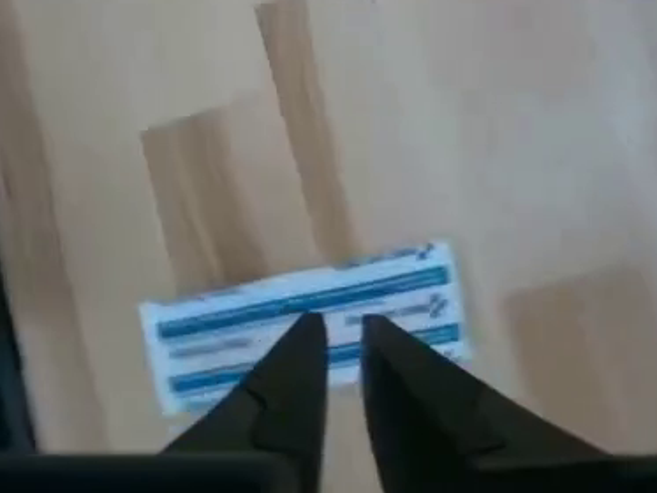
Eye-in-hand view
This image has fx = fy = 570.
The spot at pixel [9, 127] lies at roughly 17.4 cm from the camera.
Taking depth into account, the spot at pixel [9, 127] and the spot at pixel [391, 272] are 12.7 cm apart.
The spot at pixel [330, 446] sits 16.1 cm from the camera.
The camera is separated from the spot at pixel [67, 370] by 16.9 cm.
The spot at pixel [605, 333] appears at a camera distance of 15.6 cm.
